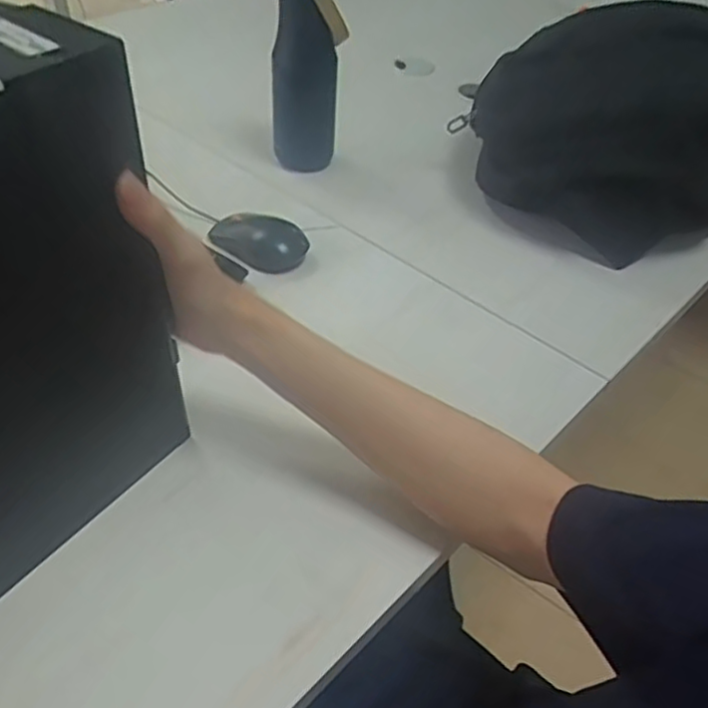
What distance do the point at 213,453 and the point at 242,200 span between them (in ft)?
1.22

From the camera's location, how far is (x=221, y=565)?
18.06 inches

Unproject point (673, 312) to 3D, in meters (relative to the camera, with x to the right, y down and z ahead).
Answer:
(0.337, -0.043, 0.720)

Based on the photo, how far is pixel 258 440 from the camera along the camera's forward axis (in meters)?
0.53

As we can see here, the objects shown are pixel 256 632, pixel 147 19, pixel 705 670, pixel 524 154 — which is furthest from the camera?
pixel 147 19

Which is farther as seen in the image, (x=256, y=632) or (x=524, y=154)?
(x=524, y=154)

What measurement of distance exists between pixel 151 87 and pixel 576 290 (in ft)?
2.35

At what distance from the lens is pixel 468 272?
0.71 metres

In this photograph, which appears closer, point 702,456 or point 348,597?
point 348,597

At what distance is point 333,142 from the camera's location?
842mm

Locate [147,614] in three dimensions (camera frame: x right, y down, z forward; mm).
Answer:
(-134, 168, 431)

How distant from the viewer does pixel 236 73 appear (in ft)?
3.07

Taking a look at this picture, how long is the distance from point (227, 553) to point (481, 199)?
529 mm

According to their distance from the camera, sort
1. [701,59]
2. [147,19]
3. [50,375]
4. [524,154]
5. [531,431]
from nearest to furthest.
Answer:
[50,375]
[531,431]
[524,154]
[701,59]
[147,19]

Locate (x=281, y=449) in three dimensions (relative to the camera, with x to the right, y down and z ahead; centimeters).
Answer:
(-5.6, 7.4, 52.5)

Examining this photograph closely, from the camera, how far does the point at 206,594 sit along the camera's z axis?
17.46 inches

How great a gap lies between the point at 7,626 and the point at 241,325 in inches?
9.38

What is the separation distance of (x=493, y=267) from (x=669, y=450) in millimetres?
995

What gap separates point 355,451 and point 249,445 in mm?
102

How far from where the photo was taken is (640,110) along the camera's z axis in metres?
0.66

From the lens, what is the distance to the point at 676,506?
0.38 meters

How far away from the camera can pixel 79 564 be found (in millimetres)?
456
